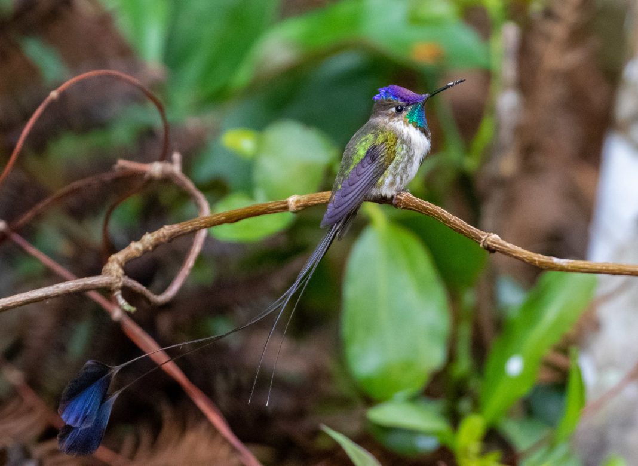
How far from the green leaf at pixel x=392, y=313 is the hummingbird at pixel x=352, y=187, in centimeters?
18.4

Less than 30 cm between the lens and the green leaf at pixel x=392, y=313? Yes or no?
No

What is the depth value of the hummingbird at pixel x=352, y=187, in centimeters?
27.6

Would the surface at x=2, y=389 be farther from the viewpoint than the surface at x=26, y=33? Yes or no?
No

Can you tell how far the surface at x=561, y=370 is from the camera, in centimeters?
53.6

